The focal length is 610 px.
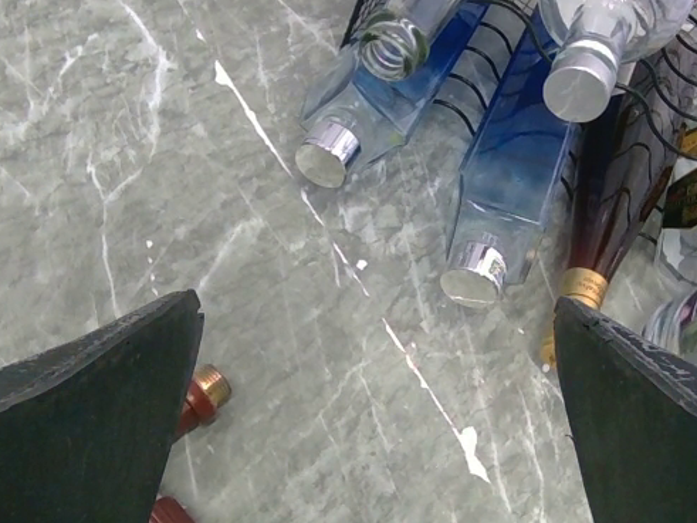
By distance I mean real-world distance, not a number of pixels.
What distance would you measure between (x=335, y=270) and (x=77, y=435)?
29.4 cm

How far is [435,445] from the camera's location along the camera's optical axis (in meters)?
0.36

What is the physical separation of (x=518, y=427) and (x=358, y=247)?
0.15 meters

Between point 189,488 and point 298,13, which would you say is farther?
point 298,13

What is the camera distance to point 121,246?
0.36 metres

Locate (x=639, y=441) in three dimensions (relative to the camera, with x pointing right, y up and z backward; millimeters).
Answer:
(46, -28, -93)

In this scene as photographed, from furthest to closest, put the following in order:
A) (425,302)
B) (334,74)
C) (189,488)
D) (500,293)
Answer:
(425,302) → (334,74) → (500,293) → (189,488)

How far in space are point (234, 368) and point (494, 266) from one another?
154 millimetres

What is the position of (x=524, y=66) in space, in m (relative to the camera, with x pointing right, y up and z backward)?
(0.126, 0.140, -0.424)

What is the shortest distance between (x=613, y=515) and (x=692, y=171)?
435mm

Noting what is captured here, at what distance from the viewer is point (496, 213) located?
0.34 meters

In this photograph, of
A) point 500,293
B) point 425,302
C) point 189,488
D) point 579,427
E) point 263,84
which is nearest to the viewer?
point 579,427

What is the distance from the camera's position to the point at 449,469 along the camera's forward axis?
0.36 m

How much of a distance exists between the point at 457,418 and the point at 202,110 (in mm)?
257

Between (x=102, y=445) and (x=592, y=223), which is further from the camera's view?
(x=592, y=223)

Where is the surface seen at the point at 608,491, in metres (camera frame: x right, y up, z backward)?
(0.047, -0.041, -0.108)

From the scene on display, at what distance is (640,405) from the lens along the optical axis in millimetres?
92

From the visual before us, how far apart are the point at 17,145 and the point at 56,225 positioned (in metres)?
0.06

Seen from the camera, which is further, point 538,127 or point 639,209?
point 639,209

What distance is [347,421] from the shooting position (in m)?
0.35

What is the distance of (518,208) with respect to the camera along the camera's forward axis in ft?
1.14

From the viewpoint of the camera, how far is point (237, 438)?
33.2 centimetres

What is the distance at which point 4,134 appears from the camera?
0.36 metres
